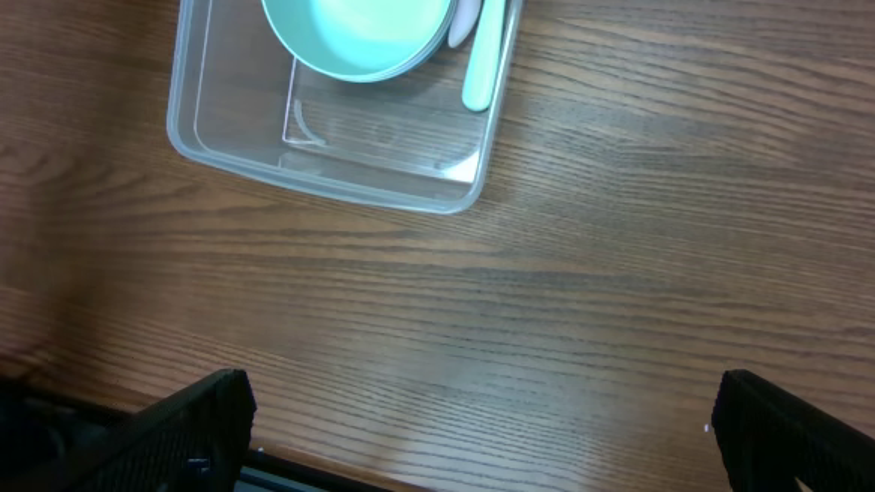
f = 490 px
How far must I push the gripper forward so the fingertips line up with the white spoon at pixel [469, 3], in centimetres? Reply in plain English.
Projected onto the approach axis, the distance from the fingertips to the white spoon at pixel [469, 3] comes to 28.9 cm.
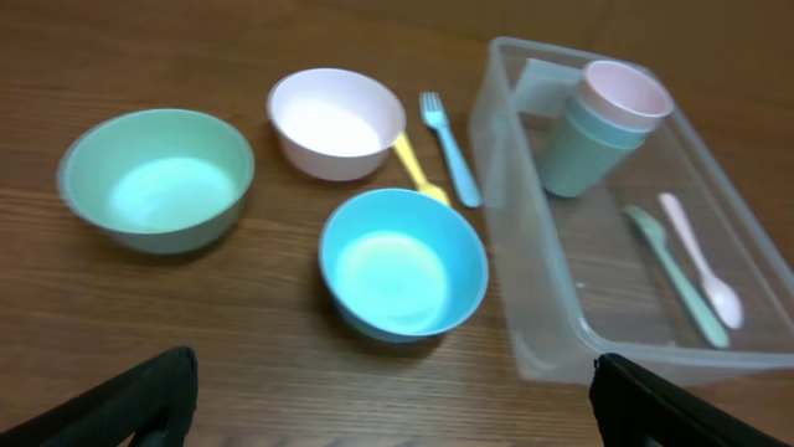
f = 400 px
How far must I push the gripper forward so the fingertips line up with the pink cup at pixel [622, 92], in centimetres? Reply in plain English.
Projected onto the approach axis, the distance from the fingertips to the pink cup at pixel [622, 92] comes to 29.5 cm.
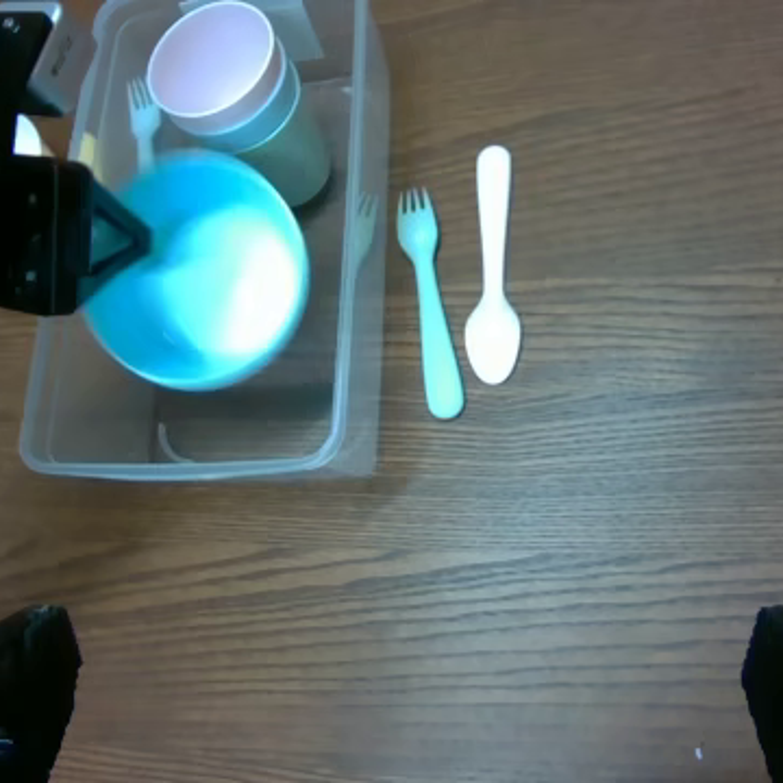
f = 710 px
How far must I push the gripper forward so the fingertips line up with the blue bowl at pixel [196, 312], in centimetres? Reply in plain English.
Projected onto the approach axis, the distance from the fingertips to the blue bowl at pixel [196, 312] comes to 30.8 cm.
